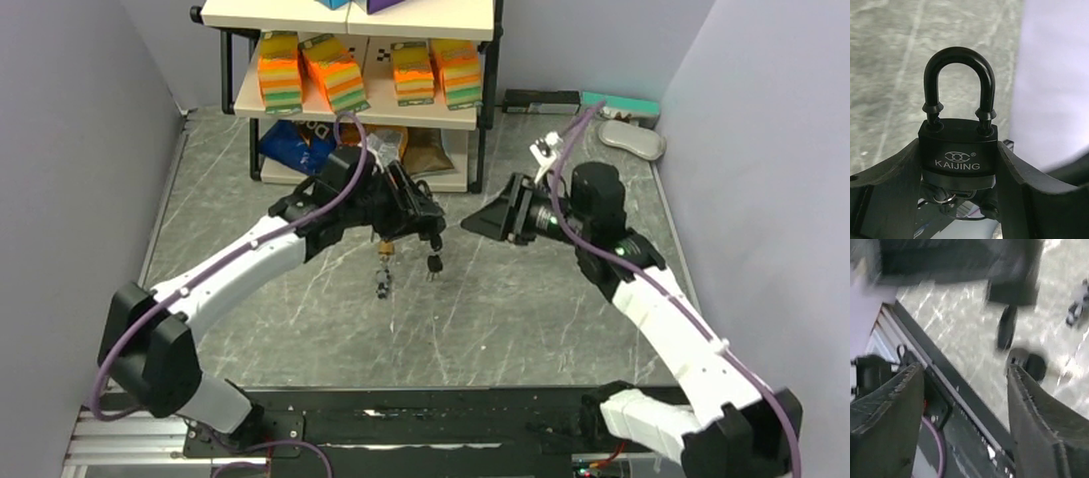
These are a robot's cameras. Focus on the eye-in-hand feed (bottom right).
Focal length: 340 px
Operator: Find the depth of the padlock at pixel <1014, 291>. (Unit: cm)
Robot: 19.0 cm.
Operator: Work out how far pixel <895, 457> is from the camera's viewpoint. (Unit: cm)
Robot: 10.8 cm.
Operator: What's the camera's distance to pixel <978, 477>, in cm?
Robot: 51.6 cm.
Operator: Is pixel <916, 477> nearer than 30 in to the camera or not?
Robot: Yes.
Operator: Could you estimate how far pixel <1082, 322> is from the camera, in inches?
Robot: 16.1 in.
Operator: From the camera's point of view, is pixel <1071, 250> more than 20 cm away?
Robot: Yes.
